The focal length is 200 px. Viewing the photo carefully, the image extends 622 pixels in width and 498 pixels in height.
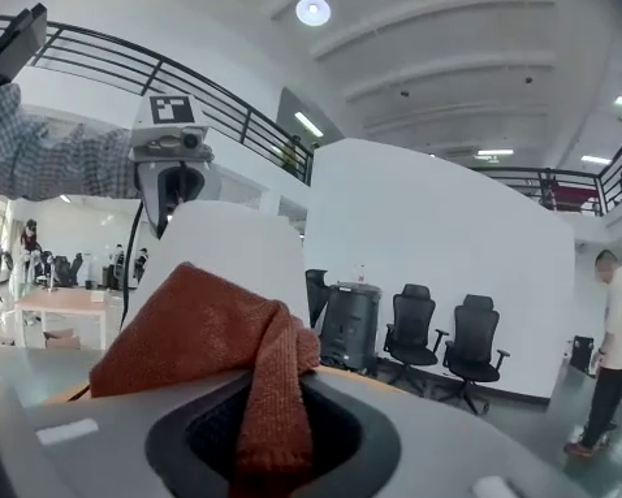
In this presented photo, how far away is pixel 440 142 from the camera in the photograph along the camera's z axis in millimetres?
4609

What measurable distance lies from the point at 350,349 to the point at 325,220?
1981 millimetres

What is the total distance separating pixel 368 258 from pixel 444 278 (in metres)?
0.97

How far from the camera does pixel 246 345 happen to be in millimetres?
92

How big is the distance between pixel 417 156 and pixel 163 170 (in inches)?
128.13

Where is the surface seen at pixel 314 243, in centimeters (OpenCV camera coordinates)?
(5.4, -8.6, 318.8)

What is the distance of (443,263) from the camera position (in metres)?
2.16

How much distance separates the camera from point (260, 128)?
2.95 meters

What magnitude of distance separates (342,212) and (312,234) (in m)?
0.60

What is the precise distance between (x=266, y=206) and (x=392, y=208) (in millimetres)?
1807

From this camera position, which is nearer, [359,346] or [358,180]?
[359,346]

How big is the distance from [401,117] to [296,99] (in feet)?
9.10

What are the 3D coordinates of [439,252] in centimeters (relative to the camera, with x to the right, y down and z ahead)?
(154.4, 1.8, 221.7)

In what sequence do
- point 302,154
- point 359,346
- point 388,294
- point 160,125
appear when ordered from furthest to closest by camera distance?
point 302,154, point 388,294, point 359,346, point 160,125

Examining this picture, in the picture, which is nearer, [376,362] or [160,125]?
[160,125]

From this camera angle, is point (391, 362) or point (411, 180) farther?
point (411, 180)

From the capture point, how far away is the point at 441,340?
6.202 feet

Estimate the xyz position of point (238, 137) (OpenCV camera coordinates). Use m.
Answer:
(-1.023, -1.705, 2.648)

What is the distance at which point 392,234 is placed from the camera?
257.1 cm

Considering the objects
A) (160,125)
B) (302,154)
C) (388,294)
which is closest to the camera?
(160,125)

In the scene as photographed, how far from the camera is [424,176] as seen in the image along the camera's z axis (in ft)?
8.28

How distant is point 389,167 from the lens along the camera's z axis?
283.7cm

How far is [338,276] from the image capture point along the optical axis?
2788mm
